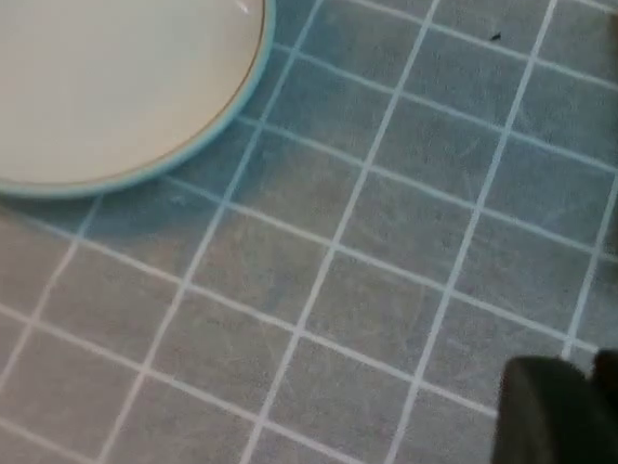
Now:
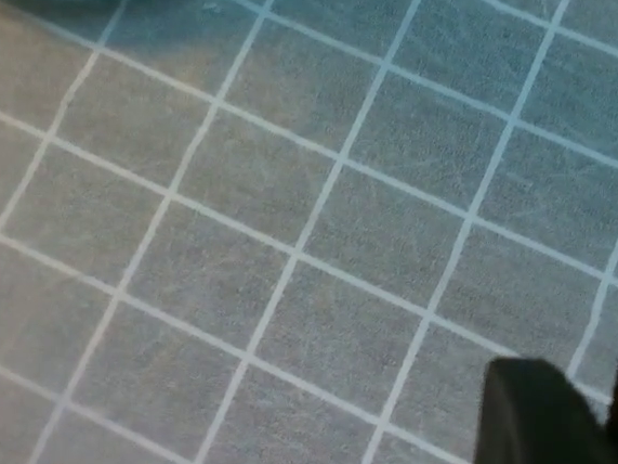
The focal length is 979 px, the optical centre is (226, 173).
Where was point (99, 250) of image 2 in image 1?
[80, 425]
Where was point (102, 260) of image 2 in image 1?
[83, 434]
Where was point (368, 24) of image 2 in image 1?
[317, 210]
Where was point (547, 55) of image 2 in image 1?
[475, 233]
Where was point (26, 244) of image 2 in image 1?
[13, 422]
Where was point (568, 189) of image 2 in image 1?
[502, 353]
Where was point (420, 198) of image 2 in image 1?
[370, 366]
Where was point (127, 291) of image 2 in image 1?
[106, 463]
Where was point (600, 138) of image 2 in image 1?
[527, 305]
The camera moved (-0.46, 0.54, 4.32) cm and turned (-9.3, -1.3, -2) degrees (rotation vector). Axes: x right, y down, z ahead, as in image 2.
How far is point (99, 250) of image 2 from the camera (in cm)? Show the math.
Same point in image 1: (80, 425)
Lens distortion: small
Corrected for the turn = (80, 425) rotated by (9.3, 1.3, 2) degrees = (101, 256)
Parallax in y = 256 − 250 = 6 px, too small to triangulate
Depth by eye ≈ 34.1 cm
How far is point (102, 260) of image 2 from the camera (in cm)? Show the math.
Same point in image 1: (83, 434)
Lens distortion: small
Corrected for the turn = (83, 434) rotated by (9.3, 1.3, 2) degrees = (103, 264)
Parallax in y = 264 − 260 = 4 px, too small to triangulate
Depth by eye ≈ 34.0 cm
